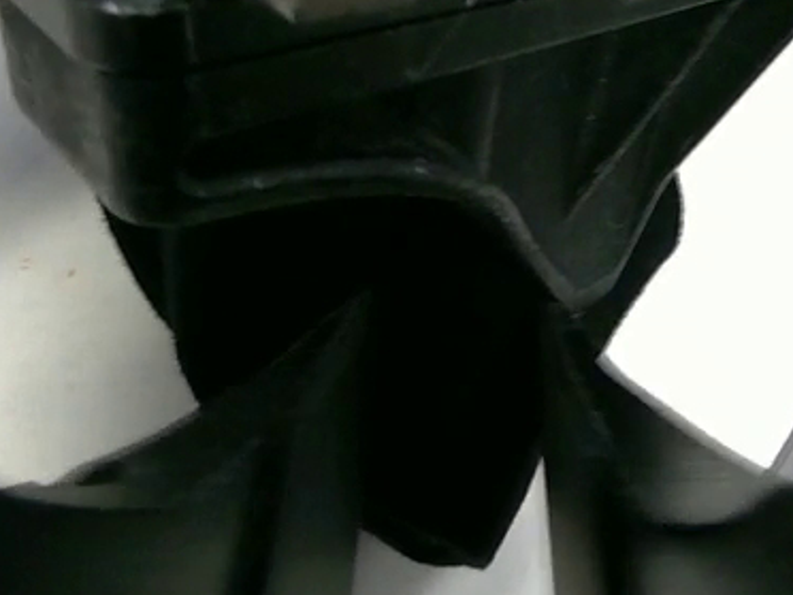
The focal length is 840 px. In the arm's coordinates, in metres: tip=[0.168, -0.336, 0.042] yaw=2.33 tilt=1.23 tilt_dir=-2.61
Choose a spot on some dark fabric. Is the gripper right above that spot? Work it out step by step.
Dark fabric: at (427, 406)
Where the gripper would land: (456, 319)
Error right in the image ≈ -0.002 m
Error up in the image ≈ -0.015 m
Image right, in the arm's axes = (cos(yaw), sin(yaw)) = (cos(2.33), sin(2.33)) = (-0.688, 0.725)
Image up, in the arm's axes = (-sin(yaw), cos(yaw)) = (-0.725, -0.688)
Move = error right · image right + error up · image up = -0.002 · (-0.688, 0.725) + (-0.015) · (-0.725, -0.688) = (0.012, 0.009) m
New position = tip + move = (0.168, -0.336) + (0.012, 0.009) = (0.180, -0.327) m
Distance to move = √(0.012² + 0.009²) = 0.015 m
Lined up (within 0.02 m)? 0.015 < 0.02, so yes
